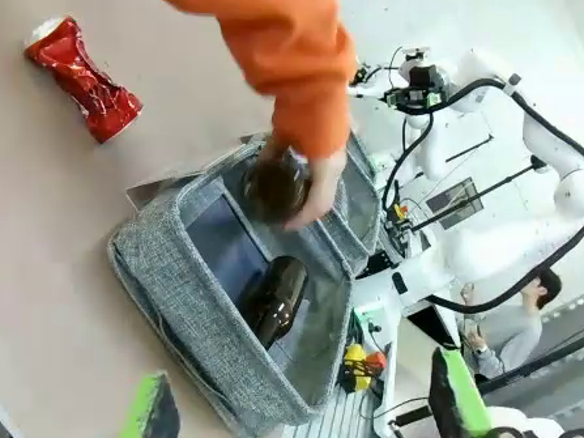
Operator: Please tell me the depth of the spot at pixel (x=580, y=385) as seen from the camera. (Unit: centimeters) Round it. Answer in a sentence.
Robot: The distance between the lens and the spot at pixel (x=580, y=385) is 292 centimeters.
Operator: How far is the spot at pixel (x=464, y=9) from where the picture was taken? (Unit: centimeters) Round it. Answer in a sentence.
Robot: Along the camera's viewing axis, the spot at pixel (x=464, y=9) is 285 centimeters out.
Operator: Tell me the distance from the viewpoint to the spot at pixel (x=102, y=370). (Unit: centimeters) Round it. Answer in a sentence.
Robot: Along the camera's viewing axis, the spot at pixel (x=102, y=370) is 30 centimeters out.
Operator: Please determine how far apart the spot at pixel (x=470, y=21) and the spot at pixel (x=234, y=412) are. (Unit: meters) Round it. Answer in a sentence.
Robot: Measured point to point, the spot at pixel (x=470, y=21) and the spot at pixel (x=234, y=412) are 3.17 meters apart.
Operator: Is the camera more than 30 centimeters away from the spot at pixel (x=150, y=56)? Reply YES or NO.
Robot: YES.
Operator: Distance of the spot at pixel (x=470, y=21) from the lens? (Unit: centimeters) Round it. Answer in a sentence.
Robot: Measured from the camera, the spot at pixel (x=470, y=21) is 286 centimeters away.
